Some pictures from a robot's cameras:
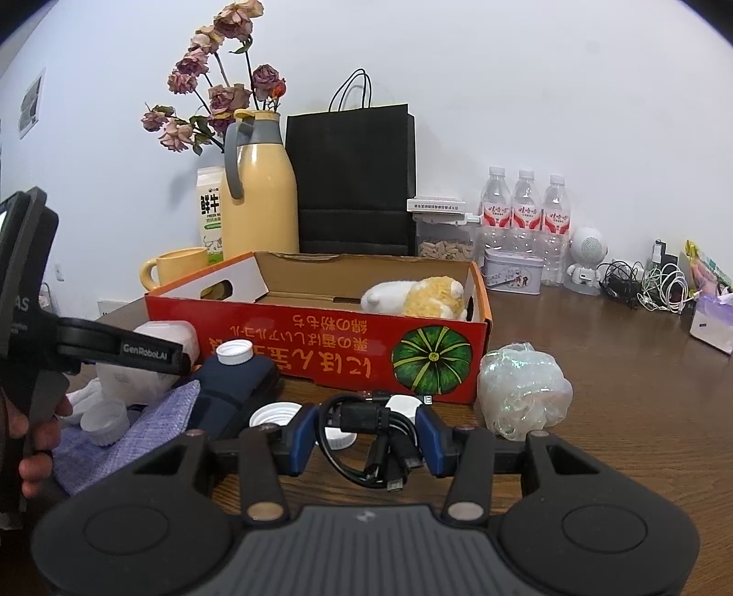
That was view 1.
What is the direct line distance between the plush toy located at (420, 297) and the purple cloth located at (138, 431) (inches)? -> 10.5 in.
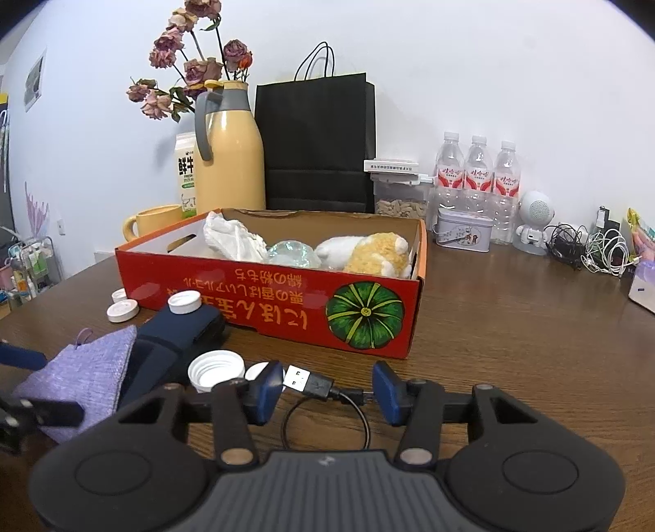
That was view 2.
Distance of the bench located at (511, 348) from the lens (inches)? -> 9.6 in.
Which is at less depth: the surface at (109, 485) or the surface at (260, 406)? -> The surface at (109, 485).
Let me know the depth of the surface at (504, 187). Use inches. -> 20.1 in.
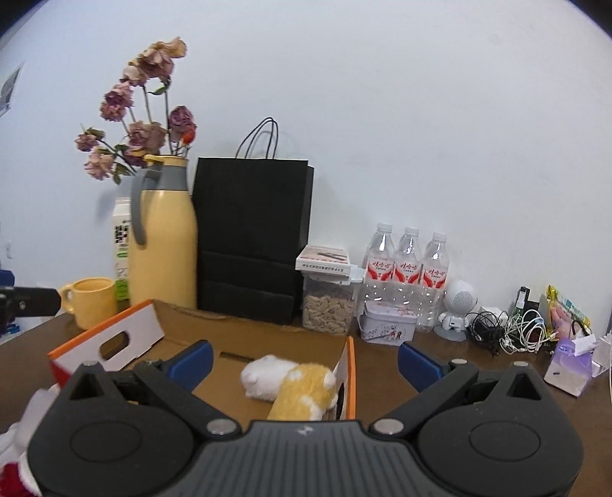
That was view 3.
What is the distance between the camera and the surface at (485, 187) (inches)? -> 21.5 in.
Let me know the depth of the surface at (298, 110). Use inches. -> 22.7 in.
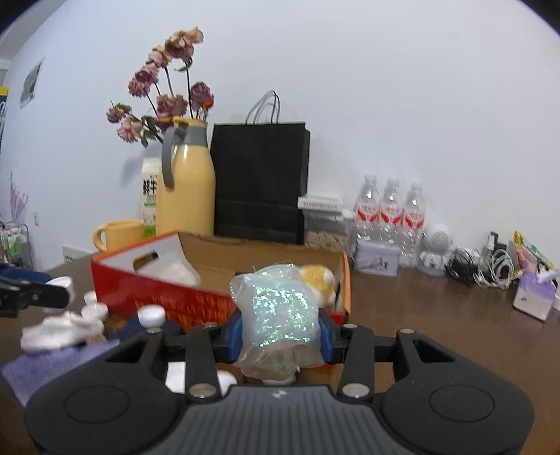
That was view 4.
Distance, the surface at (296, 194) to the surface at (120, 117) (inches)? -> 22.9 in.
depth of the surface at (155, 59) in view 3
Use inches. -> 11.9 in.
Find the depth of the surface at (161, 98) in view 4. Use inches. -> 19.5 in.
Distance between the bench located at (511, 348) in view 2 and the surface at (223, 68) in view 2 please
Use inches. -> 27.3 in.
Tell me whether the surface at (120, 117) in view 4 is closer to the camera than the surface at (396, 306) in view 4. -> No.
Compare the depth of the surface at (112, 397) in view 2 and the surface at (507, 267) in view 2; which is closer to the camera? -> The surface at (112, 397) in view 2.
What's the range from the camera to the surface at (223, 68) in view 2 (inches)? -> 18.8 in.
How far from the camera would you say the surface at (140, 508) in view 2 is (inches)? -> 1.4 in.
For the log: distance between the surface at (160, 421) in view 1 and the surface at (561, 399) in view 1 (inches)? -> 9.8 in.
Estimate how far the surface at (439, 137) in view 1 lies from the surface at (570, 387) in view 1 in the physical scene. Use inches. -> 23.4 in.
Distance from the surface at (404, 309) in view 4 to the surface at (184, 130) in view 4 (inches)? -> 21.5 in.
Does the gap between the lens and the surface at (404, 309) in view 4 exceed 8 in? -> Yes.
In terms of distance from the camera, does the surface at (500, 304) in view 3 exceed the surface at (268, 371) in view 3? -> Yes.
